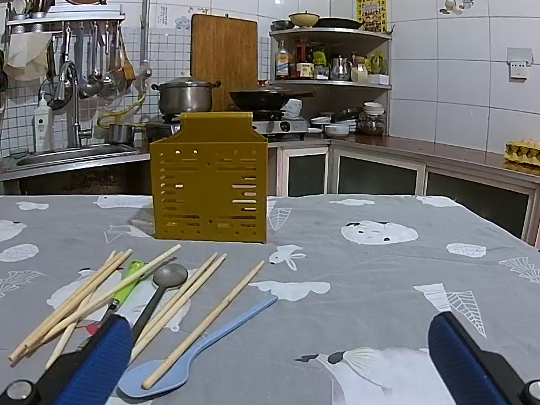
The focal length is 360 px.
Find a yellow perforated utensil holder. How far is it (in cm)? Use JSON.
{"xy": [209, 195], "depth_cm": 45.1}
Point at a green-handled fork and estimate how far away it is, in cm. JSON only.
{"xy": [122, 295], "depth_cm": 31.8}
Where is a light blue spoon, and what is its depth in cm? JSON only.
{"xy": [183, 360], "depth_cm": 23.7}
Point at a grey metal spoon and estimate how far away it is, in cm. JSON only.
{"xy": [168, 278], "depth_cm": 34.3}
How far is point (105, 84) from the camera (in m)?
1.482
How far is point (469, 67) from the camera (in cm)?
162.5
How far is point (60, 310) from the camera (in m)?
0.269
